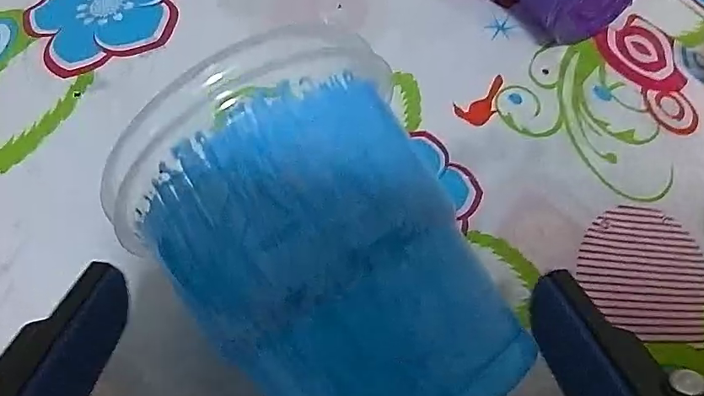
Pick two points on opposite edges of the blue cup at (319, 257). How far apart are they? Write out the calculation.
Physical span ≈ 5.6 cm
Opposite edges: (215, 347), (426, 165)
Span in pixels = sqrt((426 - 215)^2 + (347 - 165)^2) = 279 px
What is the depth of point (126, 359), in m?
0.127
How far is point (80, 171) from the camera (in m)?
0.168
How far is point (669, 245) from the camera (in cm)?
15.0
